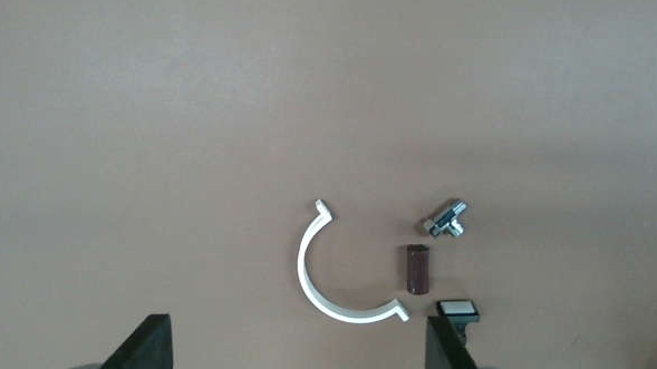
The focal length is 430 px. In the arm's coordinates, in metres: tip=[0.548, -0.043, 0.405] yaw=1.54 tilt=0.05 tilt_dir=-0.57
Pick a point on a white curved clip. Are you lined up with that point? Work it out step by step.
White curved clip: pixel (346, 314)
Spot straight below the gripper: (326, 184)
Gap right in the image ≈ 0.024 m
Gap up in the image ≈ -0.177 m
Image right, in the arm's axes = (cos(yaw), sin(yaw)) = (cos(1.54), sin(1.54)) = (0.031, 1.000)
Image up, in the arm's axes = (-sin(yaw), cos(yaw)) = (-1.000, 0.031)
Move = gap right × image right + gap up × image up = 0.024 × (0.031, 1.000) + (-0.177) × (-1.000, 0.031) = (0.178, 0.019) m
Target = tip + move = (0.548, -0.043) + (0.178, 0.019) = (0.726, -0.024) m
Length of the move = √(0.178² + 0.019²) = 0.179 m
Lined up (within 0.02 m)? 0.179 ≥ 0.02, so no
